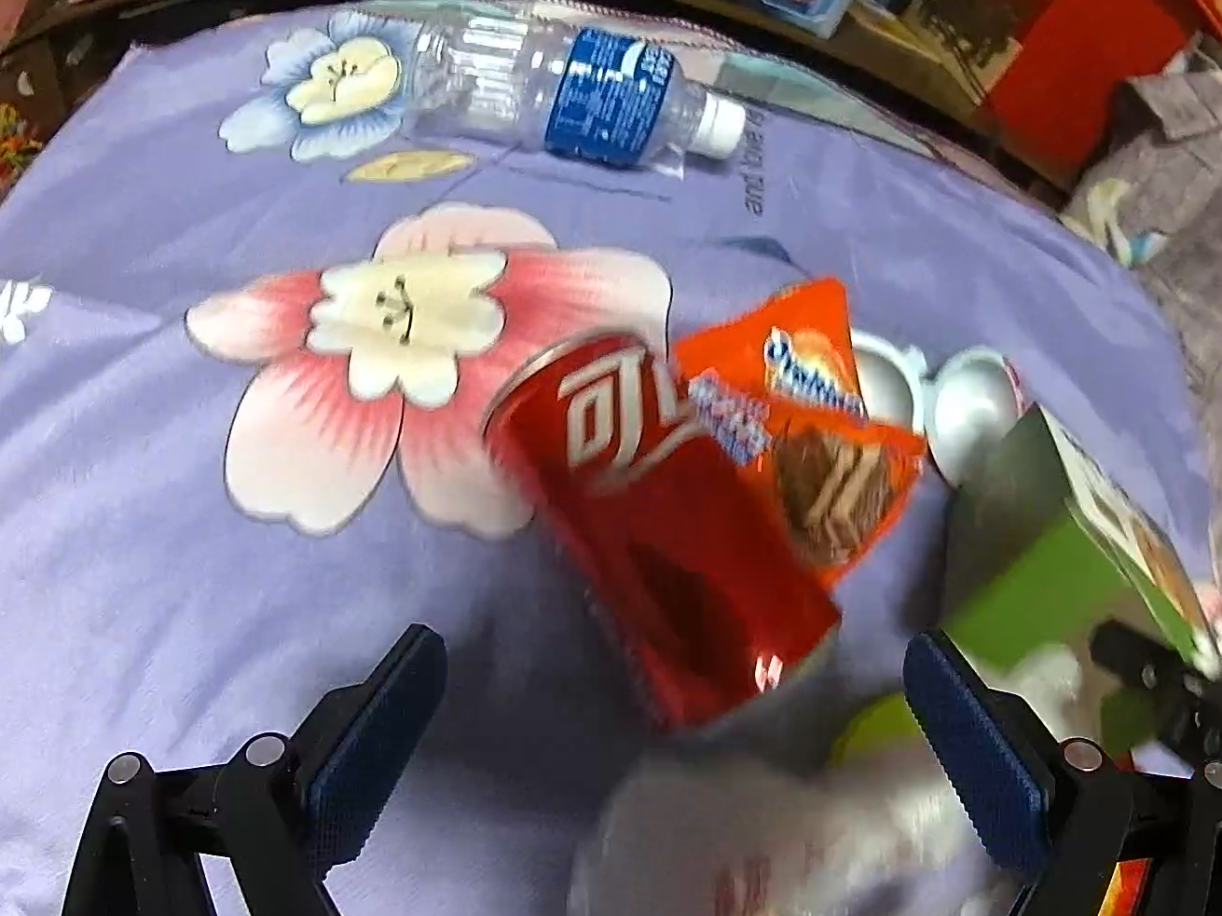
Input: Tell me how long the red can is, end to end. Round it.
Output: 9 centimeters
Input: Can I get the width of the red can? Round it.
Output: 4 centimeters
